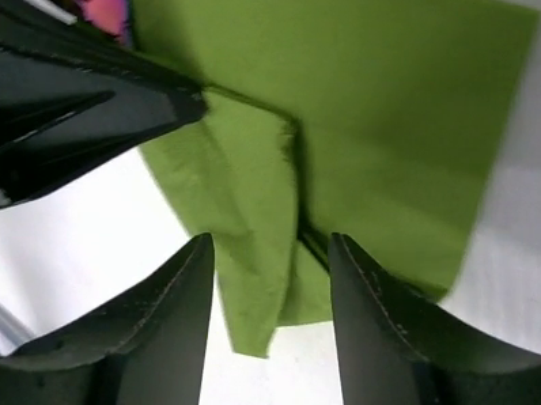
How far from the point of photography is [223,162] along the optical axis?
22.1cm

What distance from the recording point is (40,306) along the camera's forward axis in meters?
0.568

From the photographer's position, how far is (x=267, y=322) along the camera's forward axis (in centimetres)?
23.7

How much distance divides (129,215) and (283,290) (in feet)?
0.475

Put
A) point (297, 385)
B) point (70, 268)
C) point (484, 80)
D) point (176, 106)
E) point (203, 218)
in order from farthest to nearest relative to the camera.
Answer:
point (70, 268) → point (297, 385) → point (203, 218) → point (176, 106) → point (484, 80)

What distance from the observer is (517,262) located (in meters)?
0.153

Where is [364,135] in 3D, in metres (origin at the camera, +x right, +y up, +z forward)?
(0.030, 0.022, 0.167)

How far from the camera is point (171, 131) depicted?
8.35 inches

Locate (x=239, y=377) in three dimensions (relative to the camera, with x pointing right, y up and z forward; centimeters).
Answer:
(-1.8, -10.2, 31.7)

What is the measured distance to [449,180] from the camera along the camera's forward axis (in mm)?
155

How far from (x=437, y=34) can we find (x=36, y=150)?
0.149 metres

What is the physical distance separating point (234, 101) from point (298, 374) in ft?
0.494

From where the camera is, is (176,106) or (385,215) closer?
(385,215)

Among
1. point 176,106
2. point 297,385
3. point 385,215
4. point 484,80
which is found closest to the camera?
point 484,80

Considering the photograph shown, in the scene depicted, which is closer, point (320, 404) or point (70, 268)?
point (320, 404)

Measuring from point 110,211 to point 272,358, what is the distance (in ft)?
0.465

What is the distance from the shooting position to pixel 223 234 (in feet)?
0.786

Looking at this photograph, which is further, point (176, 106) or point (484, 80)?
point (176, 106)

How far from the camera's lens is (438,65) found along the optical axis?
0.461 feet

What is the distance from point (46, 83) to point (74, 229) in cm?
23.1

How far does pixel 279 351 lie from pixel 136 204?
119 mm

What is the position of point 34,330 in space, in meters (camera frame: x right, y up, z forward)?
(-0.281, -0.152, 0.638)

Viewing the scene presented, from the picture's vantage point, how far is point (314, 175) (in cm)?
19.2
